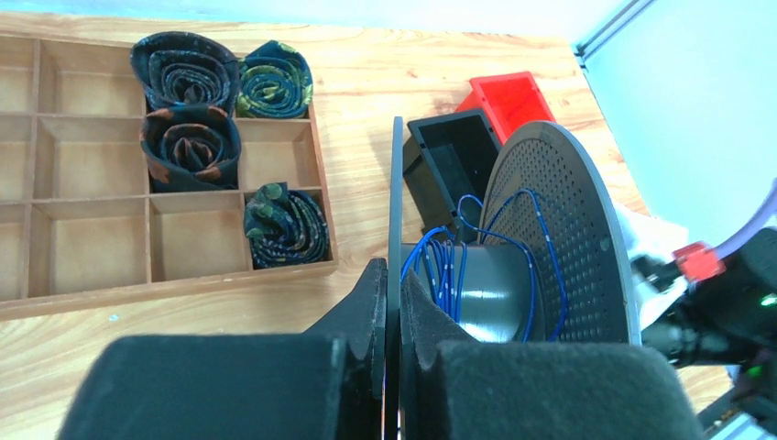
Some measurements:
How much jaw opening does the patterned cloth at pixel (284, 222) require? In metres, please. 0.083 m wide.
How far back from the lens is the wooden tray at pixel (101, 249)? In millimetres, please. Maybe 374 mm.
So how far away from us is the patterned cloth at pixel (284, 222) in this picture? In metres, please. The patterned cloth at pixel (284, 222) sits about 0.387 m away.
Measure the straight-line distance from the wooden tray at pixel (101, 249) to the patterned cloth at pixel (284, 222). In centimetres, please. Straight line: 17.5 cm.
